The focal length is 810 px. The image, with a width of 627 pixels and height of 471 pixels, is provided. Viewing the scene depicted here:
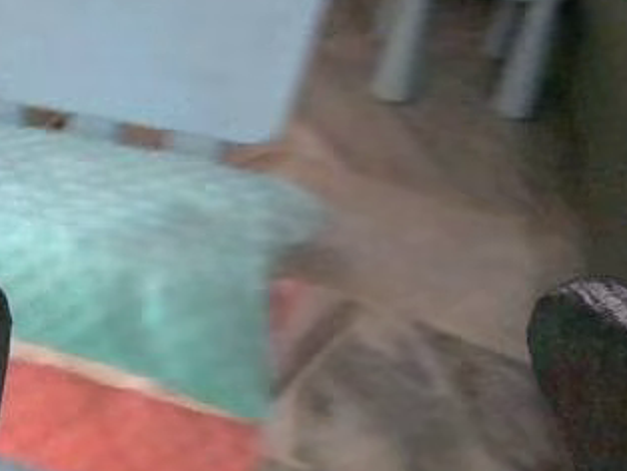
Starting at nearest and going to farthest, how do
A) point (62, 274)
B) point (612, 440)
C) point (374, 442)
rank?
point (612, 440)
point (62, 274)
point (374, 442)

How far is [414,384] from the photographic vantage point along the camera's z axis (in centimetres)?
117.3

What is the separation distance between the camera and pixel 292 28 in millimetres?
669

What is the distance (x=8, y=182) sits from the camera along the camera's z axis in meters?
0.612

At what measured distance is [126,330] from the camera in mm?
547

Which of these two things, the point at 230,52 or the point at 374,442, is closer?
the point at 230,52

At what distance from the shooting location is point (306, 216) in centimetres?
68.3

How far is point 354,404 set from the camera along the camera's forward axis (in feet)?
3.697

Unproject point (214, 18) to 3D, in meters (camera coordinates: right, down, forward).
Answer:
(-0.083, -0.180, 0.672)

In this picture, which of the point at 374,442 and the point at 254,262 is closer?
the point at 254,262

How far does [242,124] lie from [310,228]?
0.112 m

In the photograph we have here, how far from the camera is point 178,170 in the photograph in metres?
0.657

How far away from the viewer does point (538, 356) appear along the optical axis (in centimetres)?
11.0

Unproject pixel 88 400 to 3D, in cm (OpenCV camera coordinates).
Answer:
(-17.0, 12.5, 59.6)

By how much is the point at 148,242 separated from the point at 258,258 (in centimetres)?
8.1

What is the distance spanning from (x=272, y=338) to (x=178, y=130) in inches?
9.45

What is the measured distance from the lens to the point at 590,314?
9.5cm

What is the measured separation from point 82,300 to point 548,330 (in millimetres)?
487

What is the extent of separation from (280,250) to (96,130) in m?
0.234

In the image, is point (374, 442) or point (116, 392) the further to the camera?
point (374, 442)

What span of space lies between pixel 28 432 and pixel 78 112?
0.959ft

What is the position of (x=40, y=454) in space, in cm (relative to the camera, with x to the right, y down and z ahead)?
(-20.5, 16.5, 58.7)

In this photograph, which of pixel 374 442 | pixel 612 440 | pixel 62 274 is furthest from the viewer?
pixel 374 442
